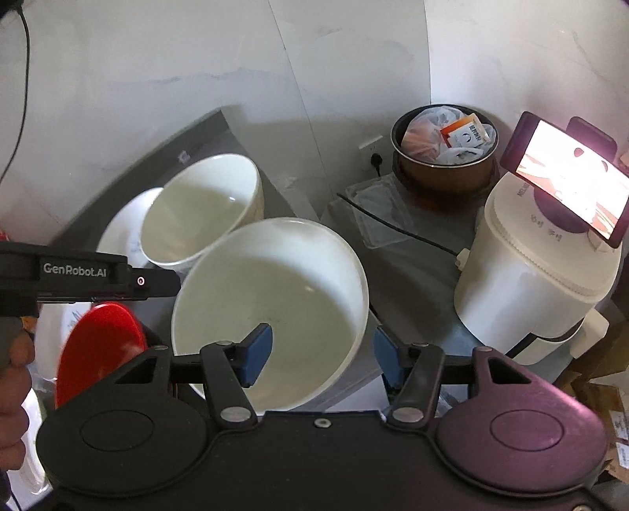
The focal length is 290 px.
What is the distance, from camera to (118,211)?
0.486 meters

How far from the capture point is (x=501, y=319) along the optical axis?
0.351 meters

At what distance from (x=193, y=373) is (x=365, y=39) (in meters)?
0.715

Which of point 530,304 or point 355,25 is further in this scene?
point 355,25

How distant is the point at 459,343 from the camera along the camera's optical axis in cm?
45.5

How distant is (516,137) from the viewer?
246mm

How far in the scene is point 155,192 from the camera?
16.15 inches

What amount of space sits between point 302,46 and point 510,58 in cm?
45.4

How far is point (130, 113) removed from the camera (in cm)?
40.0

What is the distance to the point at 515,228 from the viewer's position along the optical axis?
10.73 inches

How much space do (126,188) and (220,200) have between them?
0.295m

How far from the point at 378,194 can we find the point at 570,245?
46.9cm

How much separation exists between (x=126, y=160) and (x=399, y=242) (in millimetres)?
580

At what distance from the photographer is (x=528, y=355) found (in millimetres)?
355

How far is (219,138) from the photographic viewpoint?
0.513 m

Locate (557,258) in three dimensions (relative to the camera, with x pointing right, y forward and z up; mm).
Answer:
(252, 240, 0)

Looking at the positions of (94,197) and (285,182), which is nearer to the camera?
(94,197)

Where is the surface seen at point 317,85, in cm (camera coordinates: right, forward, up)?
(-1.5, 56.7, 38.5)

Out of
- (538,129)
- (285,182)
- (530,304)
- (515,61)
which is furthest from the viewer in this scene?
(285,182)

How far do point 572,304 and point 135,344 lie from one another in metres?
0.486

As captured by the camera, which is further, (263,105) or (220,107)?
(263,105)

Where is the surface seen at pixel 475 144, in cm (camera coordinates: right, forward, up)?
(31.0, 50.8, 23.5)

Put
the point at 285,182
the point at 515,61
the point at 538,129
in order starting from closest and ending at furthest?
the point at 538,129 → the point at 515,61 → the point at 285,182
